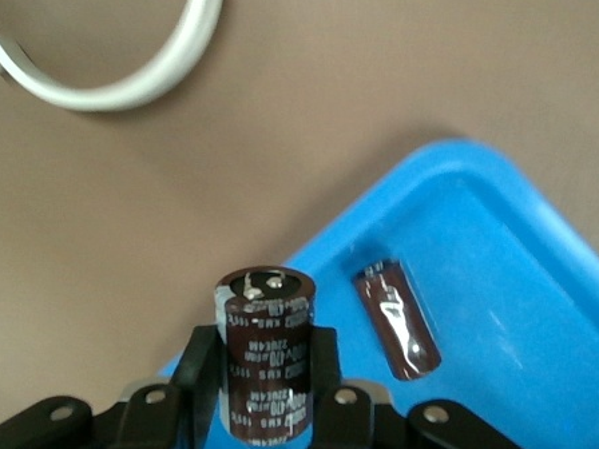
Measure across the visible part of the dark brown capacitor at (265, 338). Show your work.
Actual size ~ 5.3 cm
Edge pixels: (265, 267), (265, 445)
Size in pixels = 445 - 267 = 178 px
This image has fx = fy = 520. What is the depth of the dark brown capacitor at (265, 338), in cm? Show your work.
Depth = focal length * actual size / size in pixels = 520 * 5.3 / 178 = 15.5 cm
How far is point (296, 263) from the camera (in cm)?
28.2
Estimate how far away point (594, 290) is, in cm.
25.1
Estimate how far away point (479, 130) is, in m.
0.28
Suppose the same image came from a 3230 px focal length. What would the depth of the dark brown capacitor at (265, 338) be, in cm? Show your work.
Depth = focal length * actual size / size in pixels = 3230 * 5.3 / 178 = 96.2 cm
